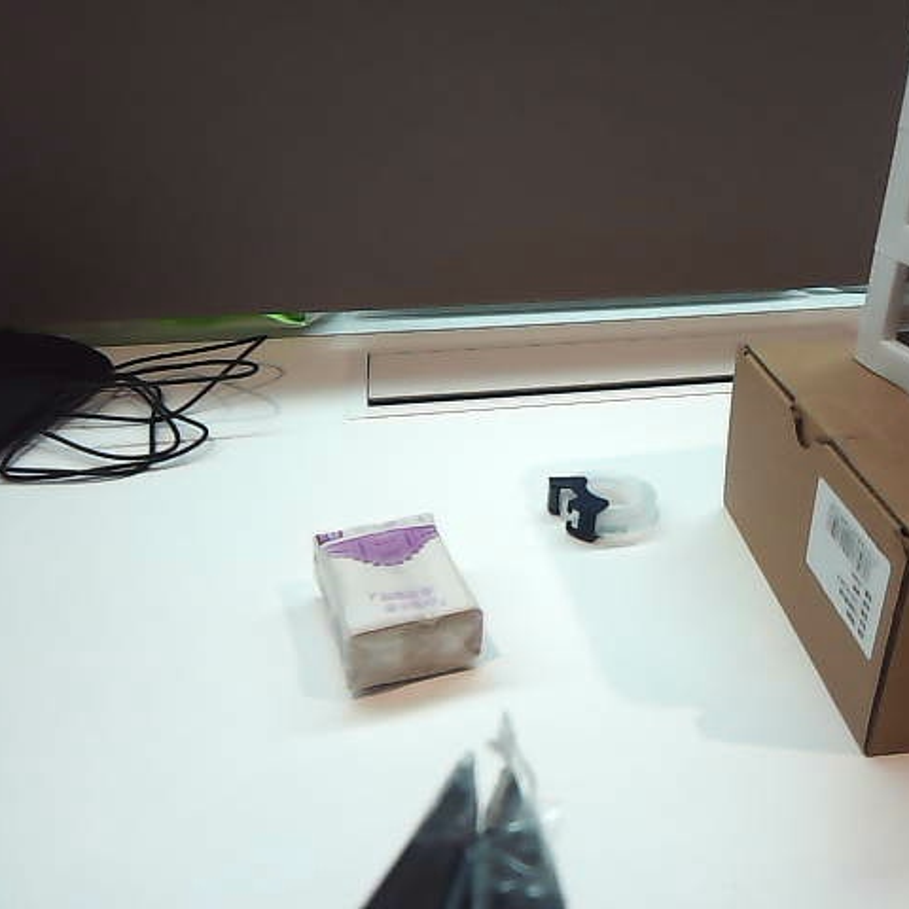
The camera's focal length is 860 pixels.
From the image, the width of the white-and-purple block is estimated at 2.1 inches.
